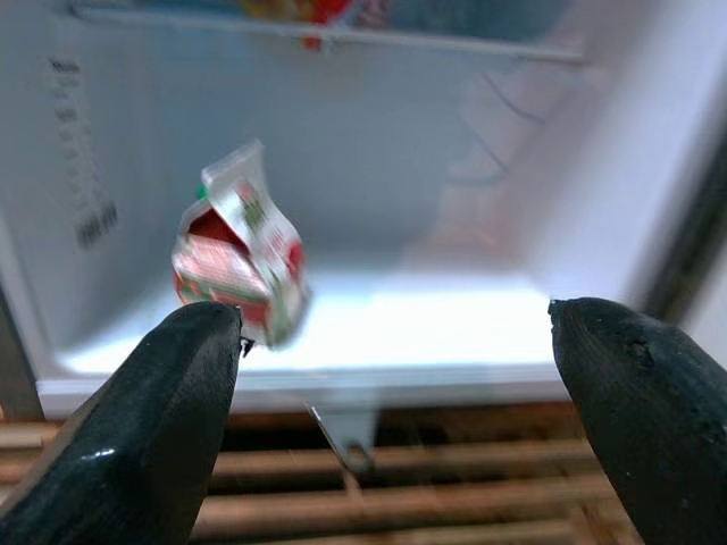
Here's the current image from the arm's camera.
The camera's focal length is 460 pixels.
If I'm looking through this camera, how far away is the carton located at column 240, row 261 in meters? Number only.
0.251
Estimate the real-world distance between the spot at pixel column 428, row 401 and the spot at pixel column 542, row 281. (in meters) Number only.
0.155
what is distance between the spot at pixel column 450, row 481 and the carton located at column 240, row 261
(in meters) Number only.
0.173
